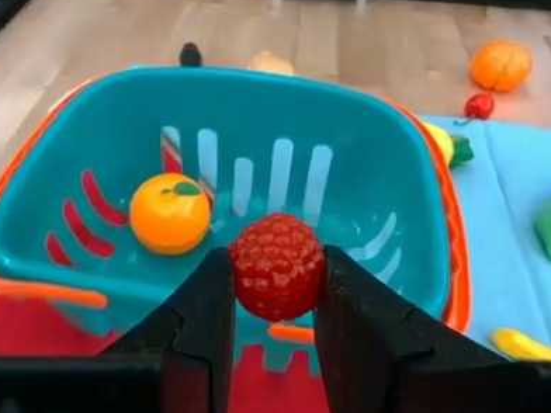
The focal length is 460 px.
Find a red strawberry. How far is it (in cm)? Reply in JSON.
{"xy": [276, 252], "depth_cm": 9.7}
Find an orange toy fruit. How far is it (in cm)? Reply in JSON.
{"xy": [169, 211], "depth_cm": 28.2}
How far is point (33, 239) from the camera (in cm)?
24.5
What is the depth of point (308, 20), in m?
0.55
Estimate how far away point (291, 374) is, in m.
0.26
